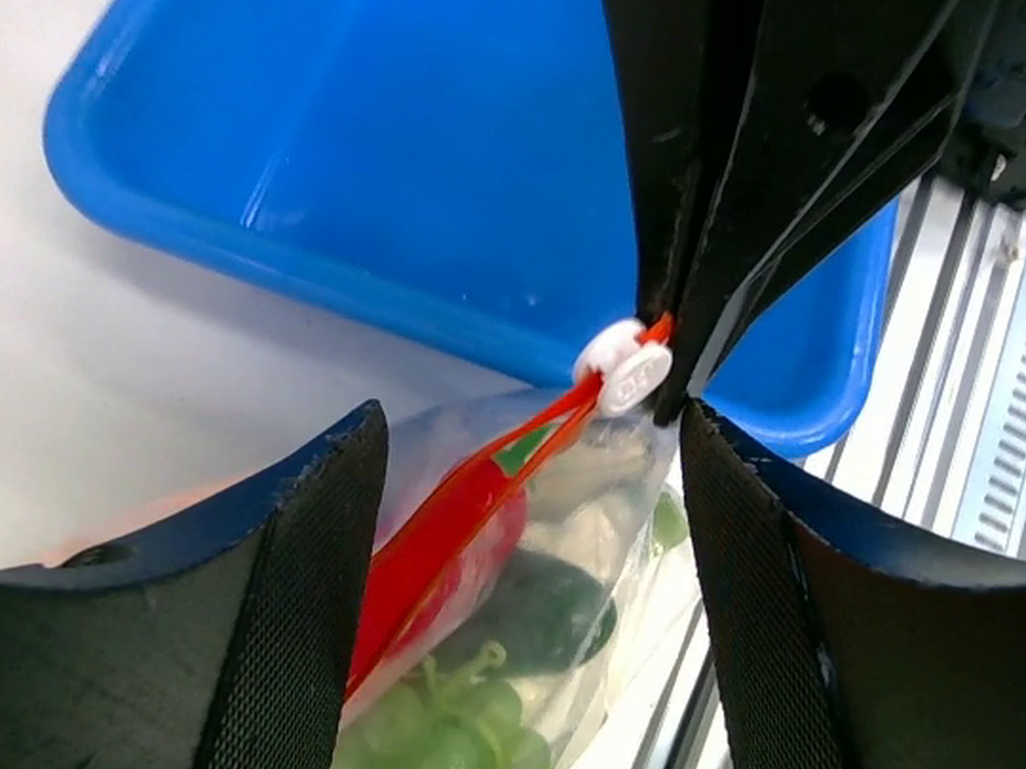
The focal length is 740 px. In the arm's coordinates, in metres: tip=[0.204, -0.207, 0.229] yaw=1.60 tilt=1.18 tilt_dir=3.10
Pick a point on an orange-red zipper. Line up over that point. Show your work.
Orange-red zipper: pixel (449, 525)
Going straight down, the gripper lands at: (531, 418)
Error right in the picture ≈ -0.016 m
Error up in the picture ≈ -0.020 m
Picture right, in the arm's axes = (cos(yaw), sin(yaw)) = (cos(1.60), sin(1.60)) = (-0.029, 1.000)
Picture up, in the arm's axes = (-sin(yaw), cos(yaw)) = (-1.000, -0.029)
Move = error right × picture right + error up × picture up = -0.016 × (-0.029, 1.000) + (-0.020) × (-1.000, -0.029) = (0.020, -0.015) m
New position = tip + move = (0.204, -0.207) + (0.020, -0.015) = (0.224, -0.222) m
Length of the move = √(0.020² + (-0.015)²) = 0.025 m
Lined up before the move (within 0.02 m)? 0.025 ≥ 0.02, so no
